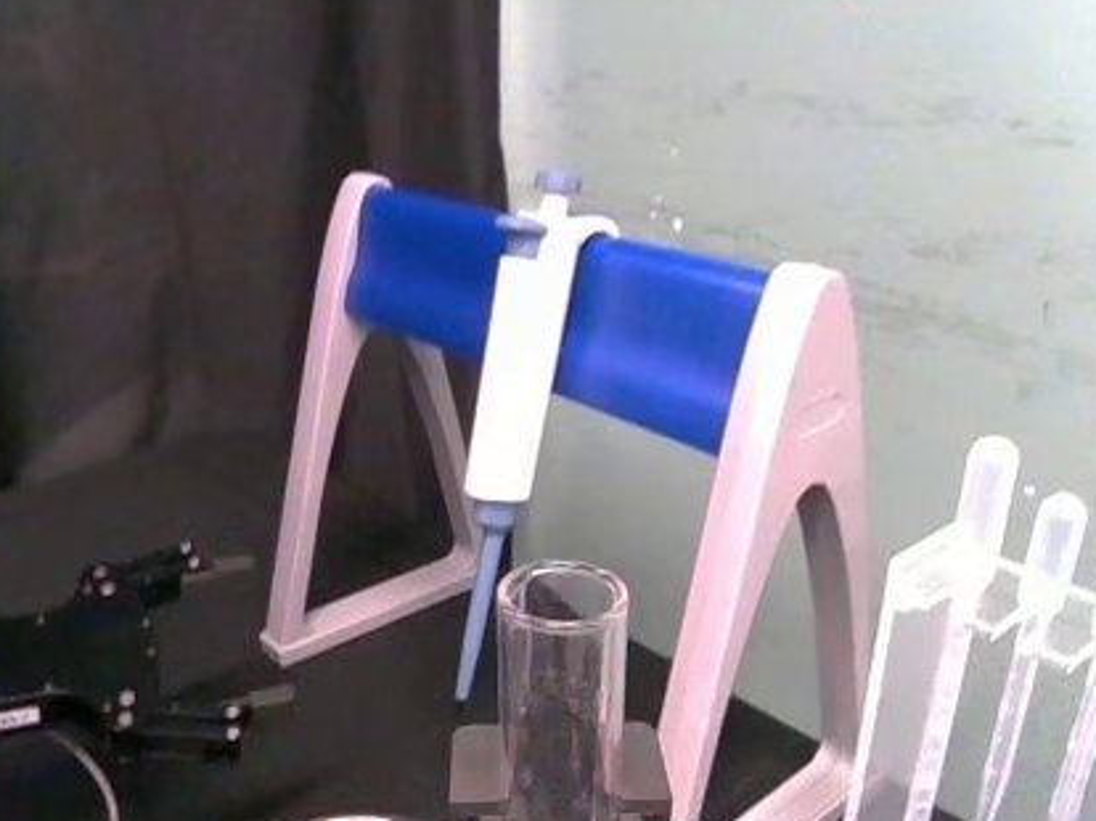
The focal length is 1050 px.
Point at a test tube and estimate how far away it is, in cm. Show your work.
Pixel: (562, 610)
Endpoints: (509, 765), (615, 765)
Size in the image = 615 - 509 = 106 px
Real size: about 1.5 cm
Distance = focal length * real size / size in the image = 1050 * 1.5 / 106 = 14.9 cm
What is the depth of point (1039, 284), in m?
0.68
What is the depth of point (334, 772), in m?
0.54
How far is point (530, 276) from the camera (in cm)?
41.8
